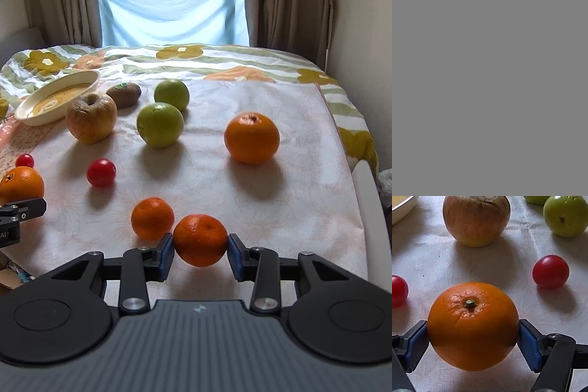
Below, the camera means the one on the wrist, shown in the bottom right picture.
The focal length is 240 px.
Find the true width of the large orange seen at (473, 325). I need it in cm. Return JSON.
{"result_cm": 5.0}
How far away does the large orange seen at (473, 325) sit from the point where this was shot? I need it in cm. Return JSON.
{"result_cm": 12.0}
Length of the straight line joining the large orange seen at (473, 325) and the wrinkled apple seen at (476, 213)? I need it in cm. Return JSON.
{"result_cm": 13.2}
